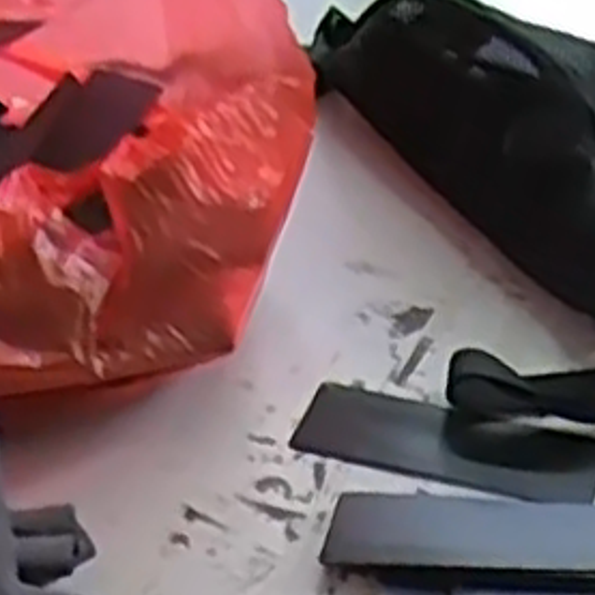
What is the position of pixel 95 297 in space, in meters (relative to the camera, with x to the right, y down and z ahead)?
(-0.090, 0.001, 0.602)

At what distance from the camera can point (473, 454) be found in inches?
23.87

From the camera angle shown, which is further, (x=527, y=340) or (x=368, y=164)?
(x=368, y=164)

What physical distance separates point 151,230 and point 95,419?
0.10 metres

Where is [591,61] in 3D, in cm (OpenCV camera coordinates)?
(17.0, -13.6, 75.3)

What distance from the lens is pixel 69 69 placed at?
2.729 feet

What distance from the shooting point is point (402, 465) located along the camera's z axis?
609mm

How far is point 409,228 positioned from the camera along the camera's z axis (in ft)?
2.40

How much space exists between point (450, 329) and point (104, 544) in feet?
0.69

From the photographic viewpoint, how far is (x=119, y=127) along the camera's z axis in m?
0.80

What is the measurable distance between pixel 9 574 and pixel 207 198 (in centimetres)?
19.9

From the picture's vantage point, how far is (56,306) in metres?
0.59

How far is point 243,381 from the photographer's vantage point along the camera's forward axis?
663 mm

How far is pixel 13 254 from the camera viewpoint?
605 millimetres

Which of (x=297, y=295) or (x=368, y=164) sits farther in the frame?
(x=368, y=164)

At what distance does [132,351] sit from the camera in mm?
602

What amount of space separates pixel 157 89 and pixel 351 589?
0.37 meters

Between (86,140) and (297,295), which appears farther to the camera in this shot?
(86,140)

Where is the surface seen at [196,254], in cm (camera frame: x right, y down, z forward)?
(-4.6, -1.9, 61.1)

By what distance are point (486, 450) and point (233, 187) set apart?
0.17 meters

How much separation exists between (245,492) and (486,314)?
0.17 m
